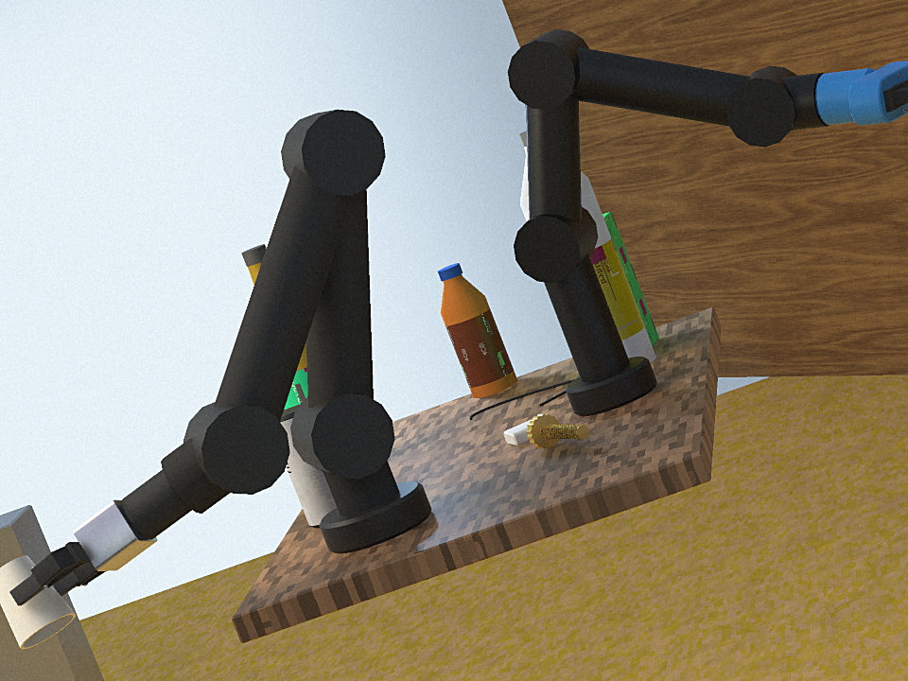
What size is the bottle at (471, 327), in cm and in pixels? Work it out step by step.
Real span ≈ 17.2 cm
Edge pixels: (448, 266), (496, 392)
Apparent span = √((496 − 448)² + (392 − 266)²) = 135 px
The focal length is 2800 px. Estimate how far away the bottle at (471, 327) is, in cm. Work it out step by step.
Depth = focal length × real span / apparent span = 2800 × 17.2 / 135 = 356.7 cm
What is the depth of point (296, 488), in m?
3.14
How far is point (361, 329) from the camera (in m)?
2.95
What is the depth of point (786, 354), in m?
7.78
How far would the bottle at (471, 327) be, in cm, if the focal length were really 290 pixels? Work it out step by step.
Depth = focal length × real span / apparent span = 290 × 17.2 / 135 = 36.9 cm
